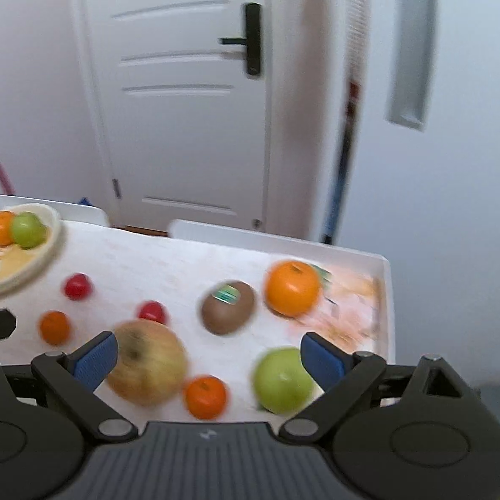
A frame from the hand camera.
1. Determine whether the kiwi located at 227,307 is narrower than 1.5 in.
No.
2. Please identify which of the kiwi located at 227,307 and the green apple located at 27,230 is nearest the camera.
Between the kiwi located at 227,307 and the green apple located at 27,230, the one closer to the camera is the kiwi.
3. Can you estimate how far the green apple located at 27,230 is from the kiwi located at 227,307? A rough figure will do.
The 3D distance between the kiwi located at 227,307 and the green apple located at 27,230 comes to 12 in.
